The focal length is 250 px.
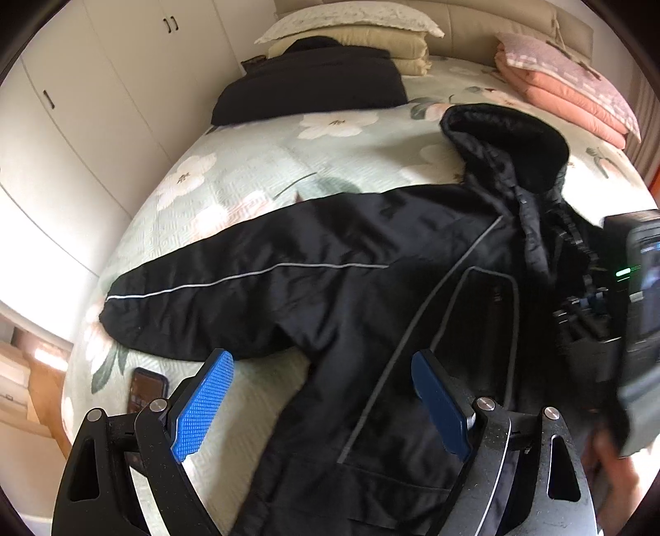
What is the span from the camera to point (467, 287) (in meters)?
0.252

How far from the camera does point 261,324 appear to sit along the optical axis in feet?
0.835

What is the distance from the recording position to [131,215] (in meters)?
1.017

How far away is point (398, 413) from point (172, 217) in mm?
513

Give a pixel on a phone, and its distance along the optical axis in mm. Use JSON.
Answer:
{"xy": [147, 391], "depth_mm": 263}

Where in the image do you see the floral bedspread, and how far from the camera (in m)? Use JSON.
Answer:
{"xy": [247, 173], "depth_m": 0.459}

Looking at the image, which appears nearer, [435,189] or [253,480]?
[253,480]

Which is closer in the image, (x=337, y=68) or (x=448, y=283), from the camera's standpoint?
(x=448, y=283)

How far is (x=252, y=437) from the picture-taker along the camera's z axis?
0.227 m

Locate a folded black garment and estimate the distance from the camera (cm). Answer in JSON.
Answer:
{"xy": [313, 86], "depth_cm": 52.0}

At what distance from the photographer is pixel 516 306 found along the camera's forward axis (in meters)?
0.224

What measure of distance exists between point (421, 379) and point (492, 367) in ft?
0.570

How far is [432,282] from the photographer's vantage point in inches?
10.25

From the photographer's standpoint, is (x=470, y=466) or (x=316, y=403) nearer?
(x=470, y=466)

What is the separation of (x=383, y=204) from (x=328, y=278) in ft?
0.429

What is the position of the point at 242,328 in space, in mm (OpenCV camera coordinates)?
(-90, 52, 262)

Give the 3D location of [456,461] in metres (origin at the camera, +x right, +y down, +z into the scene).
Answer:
(0.120, 0.168, 0.165)

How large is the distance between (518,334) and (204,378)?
0.933ft

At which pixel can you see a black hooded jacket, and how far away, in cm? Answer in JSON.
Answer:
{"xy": [371, 280], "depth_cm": 26.6}

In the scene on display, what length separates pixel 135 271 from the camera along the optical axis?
35.7 cm

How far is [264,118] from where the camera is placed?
0.587m
